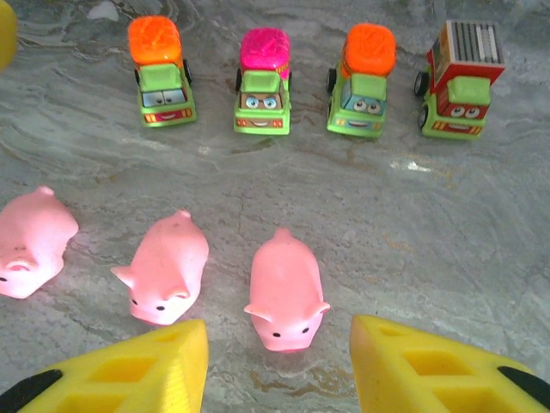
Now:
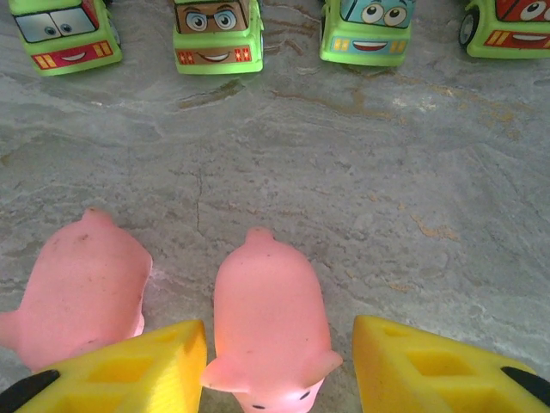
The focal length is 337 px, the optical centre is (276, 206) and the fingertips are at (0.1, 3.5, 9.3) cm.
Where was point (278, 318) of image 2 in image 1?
[292, 280]
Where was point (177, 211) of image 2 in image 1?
[225, 219]
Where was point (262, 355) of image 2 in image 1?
[281, 301]
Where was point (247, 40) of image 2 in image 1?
[281, 115]
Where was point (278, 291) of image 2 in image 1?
[293, 264]
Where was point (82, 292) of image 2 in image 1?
[173, 257]
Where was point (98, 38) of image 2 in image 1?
[185, 106]
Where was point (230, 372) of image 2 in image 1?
[261, 307]
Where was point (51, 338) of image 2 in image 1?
[152, 282]
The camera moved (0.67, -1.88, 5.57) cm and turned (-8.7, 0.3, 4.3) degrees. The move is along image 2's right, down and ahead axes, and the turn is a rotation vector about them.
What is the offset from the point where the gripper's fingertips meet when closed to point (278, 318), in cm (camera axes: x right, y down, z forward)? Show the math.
Match in image 1: (292, 280)
Lens distortion: small
Corrected for the turn = (292, 280) rotated by (8.7, -0.3, -4.3) degrees = (293, 226)
Disparity in y = 226 - 318 = -92 px
Pixels from centre = 226 - 206 = 20 px
Depth = (focal length · move down - pixels from centre · move ahead) / disparity = (337 · (-1.88) - 20 · 5.57) / (-92) = (-633.56 - 111.4) / (-92) = -744.96 / (-92) = 8.1 cm
Right of the camera = (x - centre x) · depth / focal length = (278 - 276) · 8.1 / 337 = 0.0 cm
Down from the camera = (y - centre y) · depth / focal length = (318 - 206) · 8.1 / 337 = 2.7 cm
Offset = (right, down, depth) - fingertips = (0.0, 2.7, 8.1) - (0.1, 3.5, 9.3) = (-0.1, -0.8, -1.2) cm
Would closing now pinch that exact spot? maybe
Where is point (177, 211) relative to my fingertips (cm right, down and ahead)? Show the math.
Match in image 1: (225, 219)
Lens distortion: small
Corrected for the turn = (225, 219) rotated by (8.7, -0.3, -4.3) degrees = (222, 172)
Disparity in x = 222 - 177 = 45 px
Pixels from centre = 222 - 276 = -54 px
Depth = (focal length · move right - pixels from centre · move ahead) / disparity = (337 · 0.67 - (-54) · 5.57) / 45 = (225.79 - (-300.78)) / 45 = 526.57 / 45 = 11.7 cm
Right of the camera = (x - centre x) · depth / focal length = (177 - 276) · 11.7 / 337 = -3.4 cm
Down from the camera = (y - centre y) · depth / focal length = (211 - 206) · 11.7 / 337 = 0.2 cm
Offset = (right, down, depth) - fingertips = (-3.4, 0.2, 11.7) - (0.1, 3.5, 9.3) = (-3.5, -3.3, 2.4) cm
Would closing now pinch that exact spot? no
